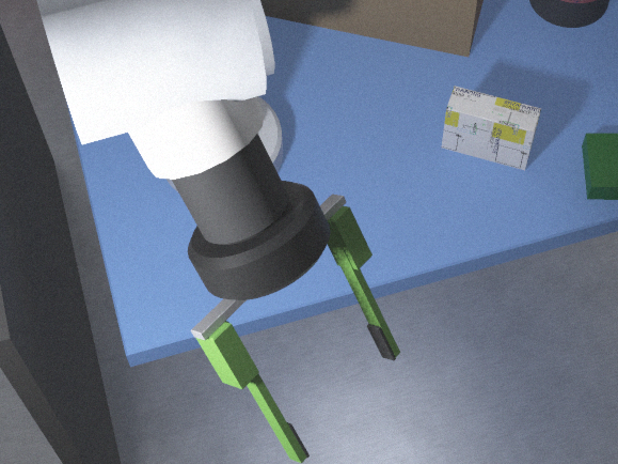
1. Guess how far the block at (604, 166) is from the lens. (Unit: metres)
1.135 meters.
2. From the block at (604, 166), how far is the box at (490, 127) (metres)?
0.121 meters.
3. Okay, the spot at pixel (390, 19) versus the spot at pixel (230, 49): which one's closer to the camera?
The spot at pixel (230, 49).
